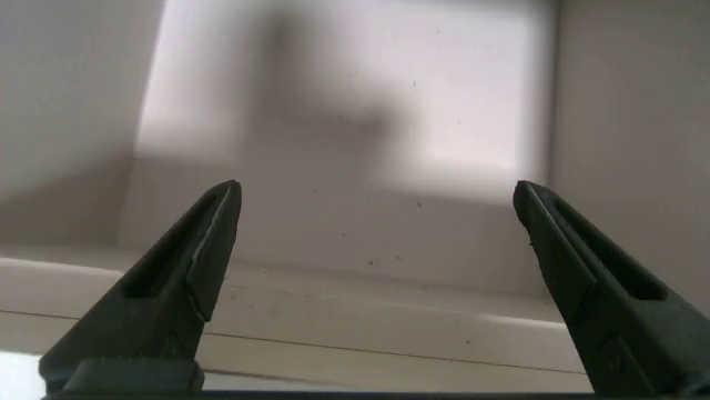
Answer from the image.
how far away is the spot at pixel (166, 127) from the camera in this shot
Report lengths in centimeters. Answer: Approximately 26.5 centimeters
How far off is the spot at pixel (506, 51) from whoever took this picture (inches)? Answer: Approximately 10.9 inches
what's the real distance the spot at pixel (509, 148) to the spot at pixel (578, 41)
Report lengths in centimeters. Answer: Approximately 9.1 centimeters
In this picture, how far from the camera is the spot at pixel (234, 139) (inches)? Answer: Approximately 10.5 inches
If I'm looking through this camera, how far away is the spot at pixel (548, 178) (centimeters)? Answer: Approximately 28.4 centimeters
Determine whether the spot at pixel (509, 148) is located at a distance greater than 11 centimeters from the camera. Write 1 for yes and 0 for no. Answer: 1
